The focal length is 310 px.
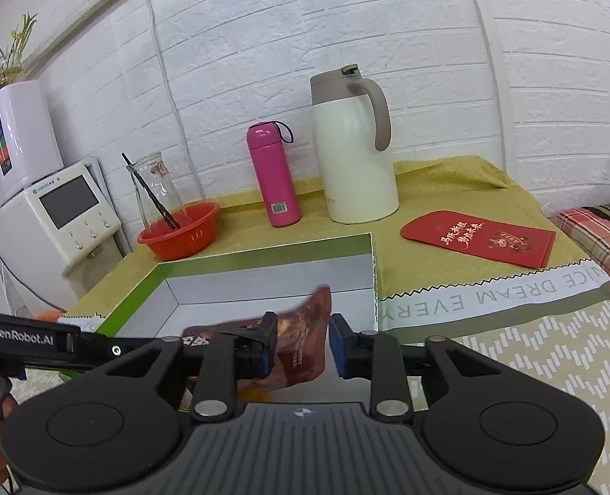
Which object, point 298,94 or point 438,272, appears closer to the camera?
point 438,272

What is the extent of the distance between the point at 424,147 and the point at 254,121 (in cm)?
34.6

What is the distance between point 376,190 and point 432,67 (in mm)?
278

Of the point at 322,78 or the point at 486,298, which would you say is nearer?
the point at 486,298

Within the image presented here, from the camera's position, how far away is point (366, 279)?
0.333m

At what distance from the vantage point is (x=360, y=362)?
9.6 centimetres

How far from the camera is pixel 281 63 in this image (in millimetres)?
527

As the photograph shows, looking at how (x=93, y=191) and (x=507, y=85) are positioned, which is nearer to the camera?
(x=507, y=85)

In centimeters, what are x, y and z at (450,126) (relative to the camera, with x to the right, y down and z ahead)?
(28.7, -23.8, 52.7)

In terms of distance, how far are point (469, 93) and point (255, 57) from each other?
0.429 metres

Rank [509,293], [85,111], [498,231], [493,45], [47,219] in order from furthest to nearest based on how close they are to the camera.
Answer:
1. [85,111]
2. [47,219]
3. [493,45]
4. [498,231]
5. [509,293]

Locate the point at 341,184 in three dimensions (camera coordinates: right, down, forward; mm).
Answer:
(60, -105, 509)

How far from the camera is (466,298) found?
0.914 ft

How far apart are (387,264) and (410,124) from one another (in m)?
0.321

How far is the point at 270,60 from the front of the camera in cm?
52.7

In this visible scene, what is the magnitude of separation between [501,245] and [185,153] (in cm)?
64.1

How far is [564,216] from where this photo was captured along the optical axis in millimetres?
506

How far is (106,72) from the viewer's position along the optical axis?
56.8cm

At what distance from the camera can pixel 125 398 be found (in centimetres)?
5.2

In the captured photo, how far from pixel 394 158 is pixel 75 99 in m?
0.848

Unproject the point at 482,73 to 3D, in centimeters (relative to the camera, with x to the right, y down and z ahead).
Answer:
(34.8, -33.9, 46.3)

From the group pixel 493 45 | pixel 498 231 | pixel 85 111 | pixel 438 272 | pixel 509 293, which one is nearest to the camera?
pixel 509 293

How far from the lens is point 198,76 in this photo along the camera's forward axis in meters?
0.558
